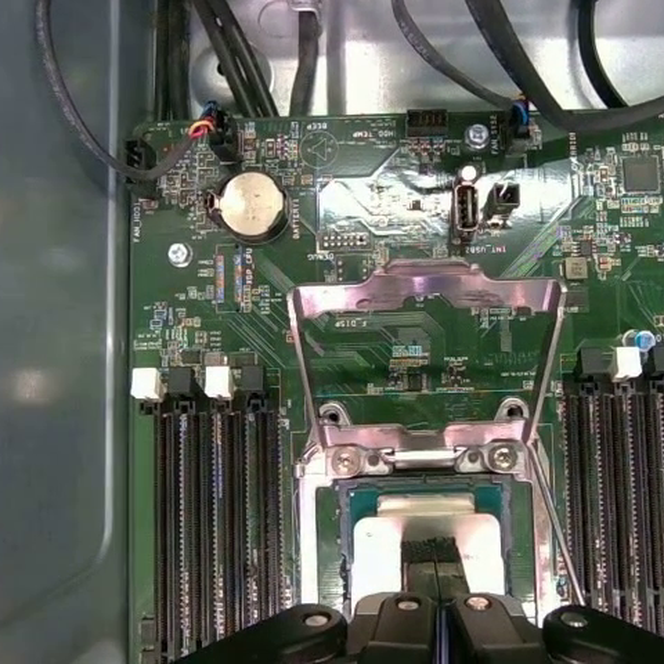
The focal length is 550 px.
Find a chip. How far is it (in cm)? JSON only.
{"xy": [639, 169], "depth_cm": 17.4}
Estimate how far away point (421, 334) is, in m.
0.171
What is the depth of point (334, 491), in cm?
16.5
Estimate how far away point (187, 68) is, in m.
0.194
